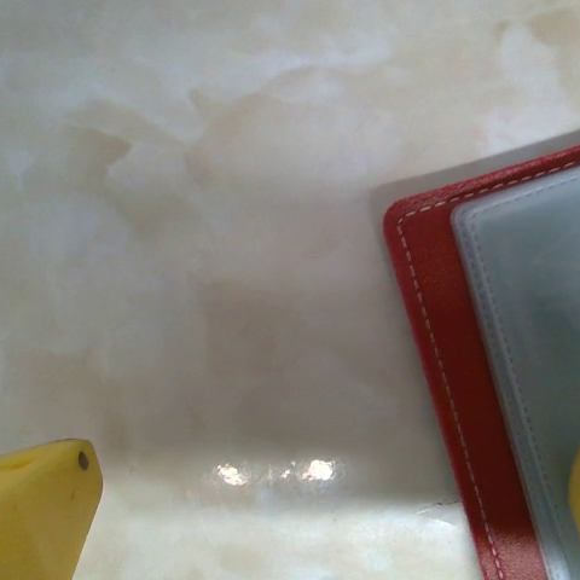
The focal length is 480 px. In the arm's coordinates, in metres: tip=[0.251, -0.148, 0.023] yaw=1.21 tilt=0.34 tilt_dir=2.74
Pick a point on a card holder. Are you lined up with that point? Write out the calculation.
Card holder: at (435, 364)
Spot straight below the gripper: (333, 439)
Gap right in the picture ≈ 0.022 m
Gap up in the picture ≈ 0.018 m
Picture right, in the arm's axes = (cos(yaw), sin(yaw)) = (cos(1.21), sin(1.21)) = (0.353, 0.936)
Picture up, in the arm's axes = (-sin(yaw), cos(yaw)) = (-0.936, 0.353)
Move = gap right × picture right + gap up × picture up = 0.022 × (0.353, 0.936) + 0.018 × (-0.936, 0.353) = (-0.009, 0.027) m
Goal = tip + move = (0.251, -0.148) + (-0.009, 0.027) = (0.242, -0.121) m
Distance to move = √((-0.009)² + 0.027²) = 0.028 m
Lined up (within 0.02 m)? 0.028 ≥ 0.02, so no
